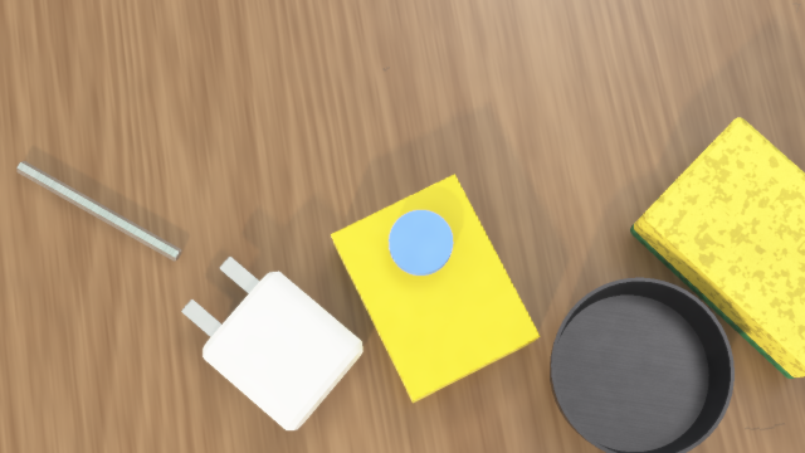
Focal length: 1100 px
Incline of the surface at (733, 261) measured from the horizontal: 0°
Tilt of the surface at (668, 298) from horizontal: 83°
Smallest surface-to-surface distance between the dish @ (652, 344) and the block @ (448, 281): 0.5cm
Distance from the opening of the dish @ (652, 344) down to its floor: 2.1cm
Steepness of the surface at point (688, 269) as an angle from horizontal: 90°
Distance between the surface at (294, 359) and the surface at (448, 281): 6.5cm
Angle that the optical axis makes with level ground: 78°
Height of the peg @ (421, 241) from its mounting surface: 0.6cm
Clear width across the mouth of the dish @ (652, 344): 6.5cm
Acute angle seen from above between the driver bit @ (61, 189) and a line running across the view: 29°
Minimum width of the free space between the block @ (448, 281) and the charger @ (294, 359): 0.7cm
